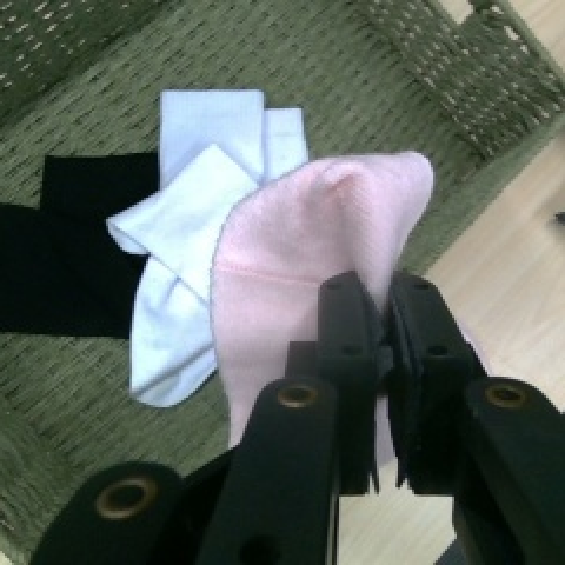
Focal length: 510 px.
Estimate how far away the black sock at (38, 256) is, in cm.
32.7
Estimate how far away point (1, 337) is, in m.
0.33
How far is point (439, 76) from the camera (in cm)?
37.9
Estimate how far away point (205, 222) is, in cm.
33.1
